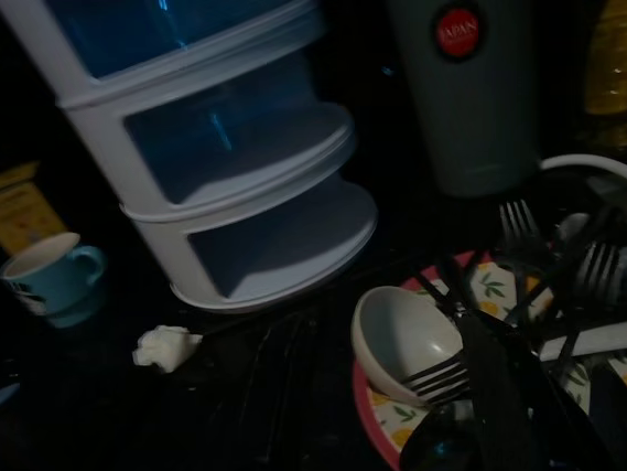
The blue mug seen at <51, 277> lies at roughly 45.0 centimetres from the camera.
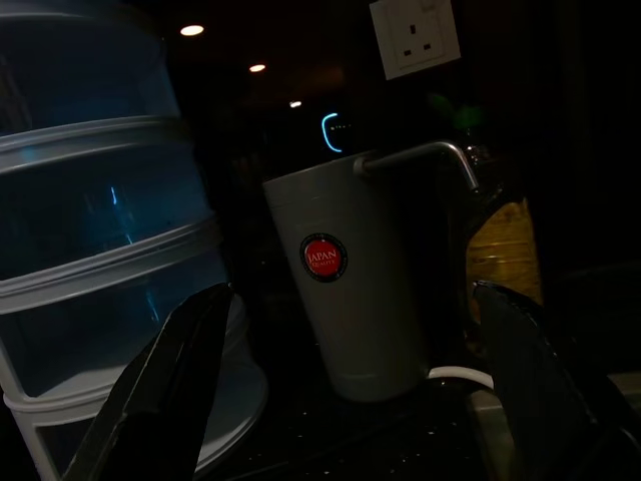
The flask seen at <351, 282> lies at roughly 36.2 centimetres from the camera.
